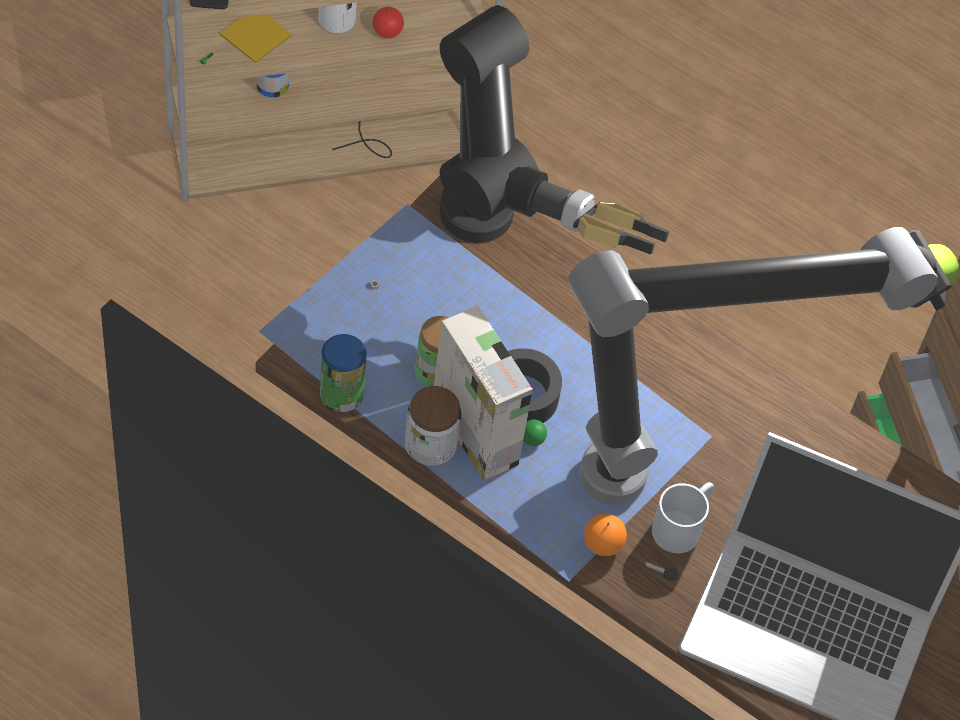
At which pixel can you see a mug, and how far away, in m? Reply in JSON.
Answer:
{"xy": [681, 517], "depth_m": 3.499}

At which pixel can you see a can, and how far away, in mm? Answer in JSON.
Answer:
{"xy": [342, 373], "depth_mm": 3459}

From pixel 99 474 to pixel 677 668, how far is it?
115.6 cm

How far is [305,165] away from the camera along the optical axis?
4938mm

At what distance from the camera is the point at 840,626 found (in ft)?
11.194

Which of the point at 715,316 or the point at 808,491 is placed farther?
the point at 715,316

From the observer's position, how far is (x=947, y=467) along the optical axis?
450.1 cm

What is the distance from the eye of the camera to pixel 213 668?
3712mm

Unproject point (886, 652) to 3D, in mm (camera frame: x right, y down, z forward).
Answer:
(584, 420, 3396)

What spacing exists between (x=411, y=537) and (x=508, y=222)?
36.42 inches

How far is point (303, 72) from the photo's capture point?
483.8 cm

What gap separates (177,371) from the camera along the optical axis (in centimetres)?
303.5

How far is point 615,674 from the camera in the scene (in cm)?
284.2

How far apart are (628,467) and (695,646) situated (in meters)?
0.274

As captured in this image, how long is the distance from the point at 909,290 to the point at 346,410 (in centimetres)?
88.3

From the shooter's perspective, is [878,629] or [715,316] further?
[715,316]

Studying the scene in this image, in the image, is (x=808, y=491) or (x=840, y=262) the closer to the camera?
(x=840, y=262)

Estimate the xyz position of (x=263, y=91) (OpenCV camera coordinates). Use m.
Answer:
(-0.438, -0.543, 4.782)

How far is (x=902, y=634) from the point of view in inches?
134.37
